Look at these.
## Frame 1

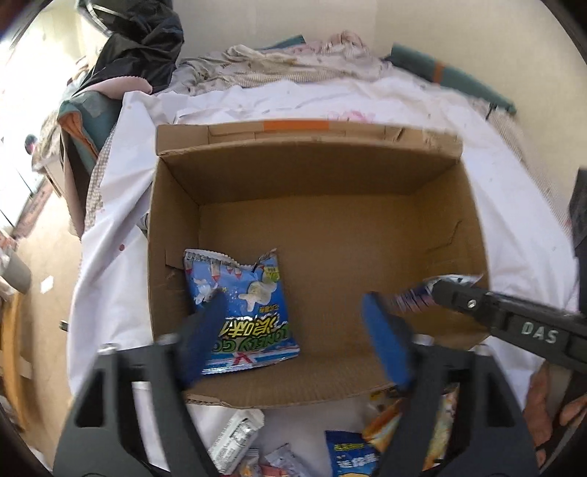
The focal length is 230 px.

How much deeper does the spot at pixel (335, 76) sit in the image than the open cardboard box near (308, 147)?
50.4 cm

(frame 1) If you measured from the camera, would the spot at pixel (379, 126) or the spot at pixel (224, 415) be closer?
the spot at pixel (224, 415)

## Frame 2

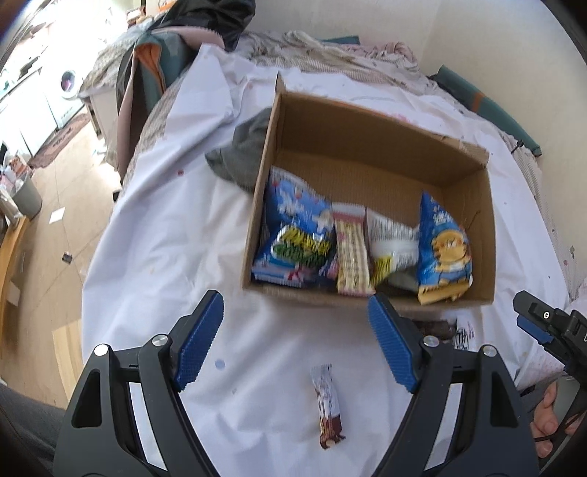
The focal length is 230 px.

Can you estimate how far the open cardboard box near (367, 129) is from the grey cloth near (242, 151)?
17.8 cm

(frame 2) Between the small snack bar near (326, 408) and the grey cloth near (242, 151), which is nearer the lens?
the small snack bar

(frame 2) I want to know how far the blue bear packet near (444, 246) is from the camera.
18.9 cm

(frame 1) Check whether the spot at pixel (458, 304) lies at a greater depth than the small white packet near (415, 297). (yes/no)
no

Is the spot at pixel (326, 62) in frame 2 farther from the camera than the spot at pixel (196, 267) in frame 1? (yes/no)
yes

